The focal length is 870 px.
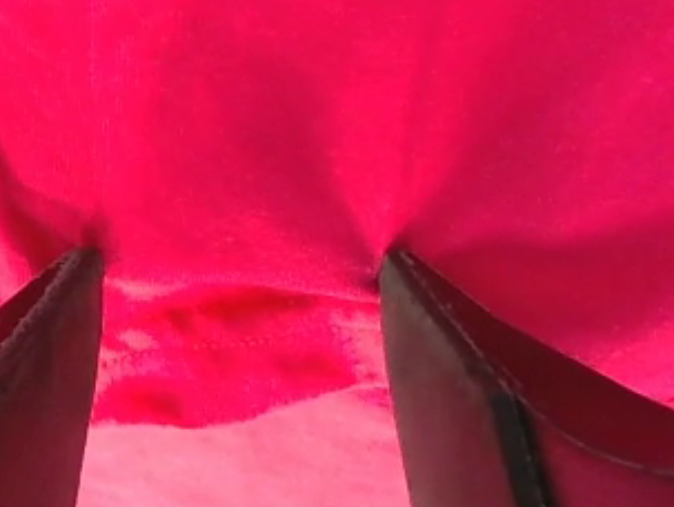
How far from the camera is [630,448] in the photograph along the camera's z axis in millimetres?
71

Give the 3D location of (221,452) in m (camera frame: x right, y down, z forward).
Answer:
(-0.025, 0.042, 0.191)

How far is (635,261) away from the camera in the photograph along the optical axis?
14.6 cm

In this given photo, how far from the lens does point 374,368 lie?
0.168 meters

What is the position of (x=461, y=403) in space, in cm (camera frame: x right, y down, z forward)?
(1.3, 1.6, 10.0)

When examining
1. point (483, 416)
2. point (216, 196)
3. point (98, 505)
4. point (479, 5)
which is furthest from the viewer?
point (98, 505)

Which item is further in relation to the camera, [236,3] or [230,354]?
[230,354]

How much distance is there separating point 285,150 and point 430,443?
48mm

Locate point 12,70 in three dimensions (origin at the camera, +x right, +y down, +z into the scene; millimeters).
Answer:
(-50, -28, 128)

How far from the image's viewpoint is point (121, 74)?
0.419ft

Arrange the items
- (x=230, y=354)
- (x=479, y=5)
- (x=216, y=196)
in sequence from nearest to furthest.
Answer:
(x=479, y=5)
(x=216, y=196)
(x=230, y=354)

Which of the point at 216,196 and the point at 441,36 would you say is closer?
the point at 441,36

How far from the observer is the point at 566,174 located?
13.4 centimetres

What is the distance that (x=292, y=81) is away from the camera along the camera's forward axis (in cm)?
12.7

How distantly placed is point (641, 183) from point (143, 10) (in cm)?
7.8

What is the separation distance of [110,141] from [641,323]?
0.094 metres

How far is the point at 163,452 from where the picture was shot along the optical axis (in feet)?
0.634

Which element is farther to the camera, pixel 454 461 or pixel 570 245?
pixel 570 245

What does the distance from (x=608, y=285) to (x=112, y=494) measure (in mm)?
124

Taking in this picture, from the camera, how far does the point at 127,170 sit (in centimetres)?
14.0

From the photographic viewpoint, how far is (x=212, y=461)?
194 mm

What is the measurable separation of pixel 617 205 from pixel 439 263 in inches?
1.16
